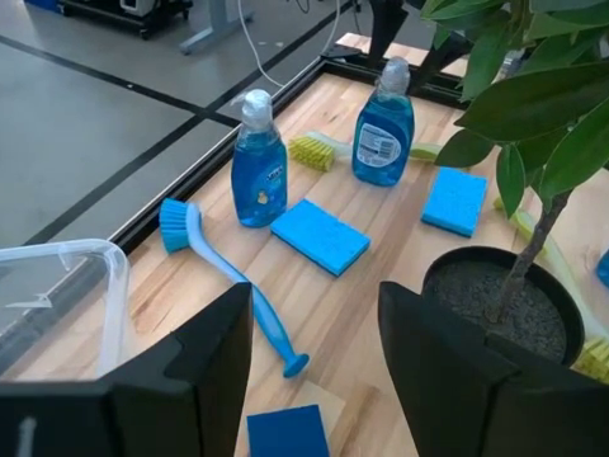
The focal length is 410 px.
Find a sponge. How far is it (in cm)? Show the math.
Pixel: (453, 203)
Opposite edges: (430, 192), (480, 208)
Span in the image = sqrt((480 - 430)^2 + (208 - 192)^2) = 52 px
True span ≈ 6.3 cm
Depth = focal length * true span / span in the image = 410 * 6.3 / 52 = 49.7 cm
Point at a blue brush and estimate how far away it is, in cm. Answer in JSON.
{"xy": [180, 216], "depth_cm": 48.1}
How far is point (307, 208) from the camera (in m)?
0.514
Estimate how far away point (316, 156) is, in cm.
57.6
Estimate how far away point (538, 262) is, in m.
0.472
